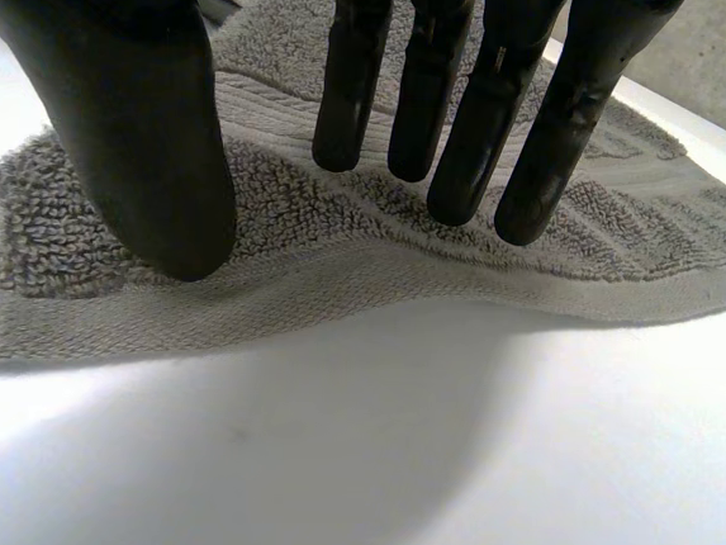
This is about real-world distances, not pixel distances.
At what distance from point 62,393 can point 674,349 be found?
0.553 feet

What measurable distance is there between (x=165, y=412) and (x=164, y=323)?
0.059ft

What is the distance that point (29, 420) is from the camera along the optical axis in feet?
0.26

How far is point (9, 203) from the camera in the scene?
9.9 cm

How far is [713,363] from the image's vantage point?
161 mm

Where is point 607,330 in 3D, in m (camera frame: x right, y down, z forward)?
(0.075, 0.018, 0.153)

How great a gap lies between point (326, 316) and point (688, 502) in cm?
9.4

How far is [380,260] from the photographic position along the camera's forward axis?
0.430ft

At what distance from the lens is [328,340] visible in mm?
109

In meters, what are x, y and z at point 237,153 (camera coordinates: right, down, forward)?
(-0.034, -0.032, 0.133)

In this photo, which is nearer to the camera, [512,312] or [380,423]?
[380,423]

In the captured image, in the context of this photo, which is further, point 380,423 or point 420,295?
point 420,295

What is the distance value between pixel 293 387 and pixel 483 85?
8.8 centimetres

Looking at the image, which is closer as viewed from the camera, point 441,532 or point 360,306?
point 441,532

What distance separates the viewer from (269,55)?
17.5cm

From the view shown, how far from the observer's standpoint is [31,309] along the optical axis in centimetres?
9.0

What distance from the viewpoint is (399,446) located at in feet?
0.33
